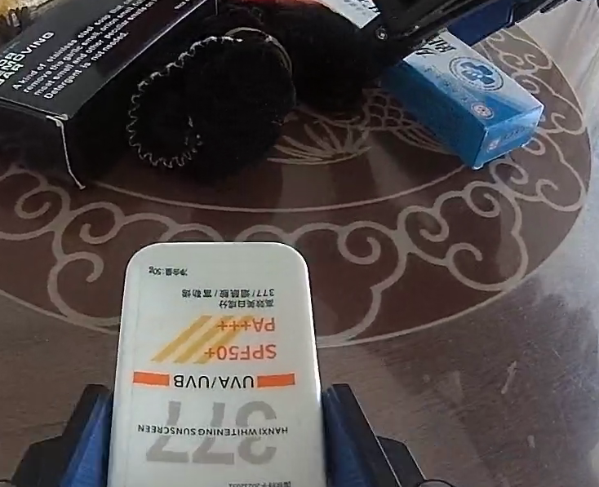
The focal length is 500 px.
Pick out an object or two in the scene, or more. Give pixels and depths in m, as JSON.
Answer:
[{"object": "black box", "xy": [87, 78], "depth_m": 0.149}, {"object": "white sunscreen tube", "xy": [218, 396], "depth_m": 0.108}, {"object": "round brown table", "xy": [552, 396], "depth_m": 0.140}]

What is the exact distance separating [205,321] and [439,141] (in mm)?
133

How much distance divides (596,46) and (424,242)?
281 millimetres

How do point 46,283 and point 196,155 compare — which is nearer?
point 46,283

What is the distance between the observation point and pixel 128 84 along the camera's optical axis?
157mm

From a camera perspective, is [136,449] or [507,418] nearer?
[136,449]

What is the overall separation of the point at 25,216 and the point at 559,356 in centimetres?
18.7

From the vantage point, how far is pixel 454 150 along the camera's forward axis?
0.639ft

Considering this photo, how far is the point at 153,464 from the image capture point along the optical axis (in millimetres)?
96

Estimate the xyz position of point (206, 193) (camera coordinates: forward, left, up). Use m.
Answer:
(0.169, 0.032, 0.017)

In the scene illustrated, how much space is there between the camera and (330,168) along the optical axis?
0.605 ft

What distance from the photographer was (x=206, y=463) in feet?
0.323

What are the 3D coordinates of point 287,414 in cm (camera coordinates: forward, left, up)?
(10.8, 0.2, -3.8)

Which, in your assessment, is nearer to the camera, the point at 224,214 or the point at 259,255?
the point at 259,255

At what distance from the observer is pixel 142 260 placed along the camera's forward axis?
127mm

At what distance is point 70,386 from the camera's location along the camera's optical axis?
0.122 m

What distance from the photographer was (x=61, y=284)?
0.460ft

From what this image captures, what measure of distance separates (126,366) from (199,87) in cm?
8.8
